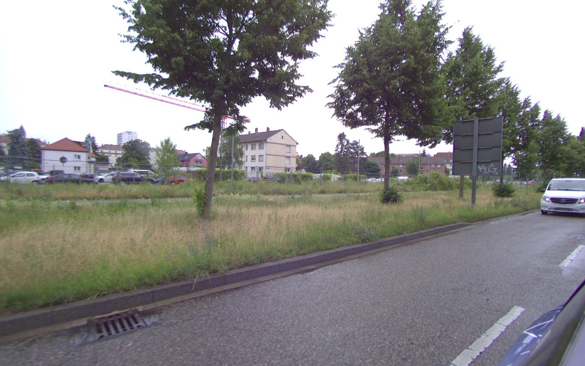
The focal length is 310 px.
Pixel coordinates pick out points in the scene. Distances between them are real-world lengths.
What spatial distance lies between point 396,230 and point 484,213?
6696 mm

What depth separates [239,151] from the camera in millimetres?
66831

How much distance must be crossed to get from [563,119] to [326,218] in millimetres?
47600

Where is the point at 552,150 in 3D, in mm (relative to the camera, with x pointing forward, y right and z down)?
(40410, 33785, -4123)

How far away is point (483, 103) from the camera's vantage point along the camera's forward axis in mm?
21532

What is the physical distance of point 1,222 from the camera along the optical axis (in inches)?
282

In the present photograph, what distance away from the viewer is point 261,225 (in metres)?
6.93

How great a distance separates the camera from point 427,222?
29.7 feet

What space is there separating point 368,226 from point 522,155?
37372 mm

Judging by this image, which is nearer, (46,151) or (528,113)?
(528,113)

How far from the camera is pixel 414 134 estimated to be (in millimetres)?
16662

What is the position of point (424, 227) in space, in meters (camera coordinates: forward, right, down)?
(8.81, 3.75, 1.23)

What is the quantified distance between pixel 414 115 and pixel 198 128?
11235 millimetres

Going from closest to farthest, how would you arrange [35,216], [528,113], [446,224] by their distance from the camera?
[35,216] → [446,224] → [528,113]

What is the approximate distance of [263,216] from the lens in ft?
29.0

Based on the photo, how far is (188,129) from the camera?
35.3 ft

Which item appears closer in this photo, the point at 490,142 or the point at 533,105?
the point at 490,142

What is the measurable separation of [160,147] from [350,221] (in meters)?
32.9

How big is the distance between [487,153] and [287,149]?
61689 mm

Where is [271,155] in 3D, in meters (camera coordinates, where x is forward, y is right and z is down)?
(72.83, -5.11, -6.25)

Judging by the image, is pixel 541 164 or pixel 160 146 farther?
pixel 541 164

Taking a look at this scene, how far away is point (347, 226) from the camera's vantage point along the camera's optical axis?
7.47 m

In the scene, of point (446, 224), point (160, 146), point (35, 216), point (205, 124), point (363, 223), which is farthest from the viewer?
point (160, 146)
